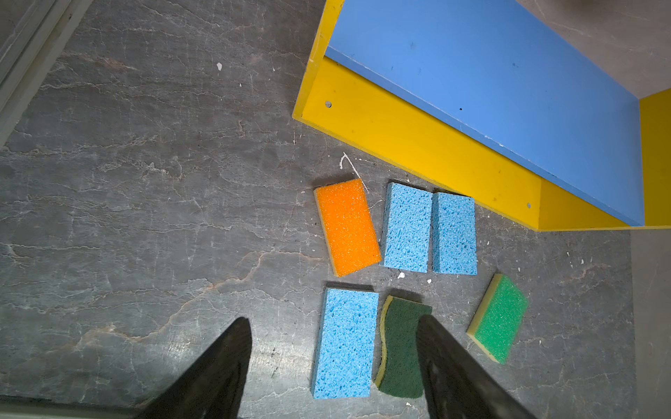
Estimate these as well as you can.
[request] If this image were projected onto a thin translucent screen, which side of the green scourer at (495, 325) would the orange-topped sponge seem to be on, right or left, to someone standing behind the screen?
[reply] right
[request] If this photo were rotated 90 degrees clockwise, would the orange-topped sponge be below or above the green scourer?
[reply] above
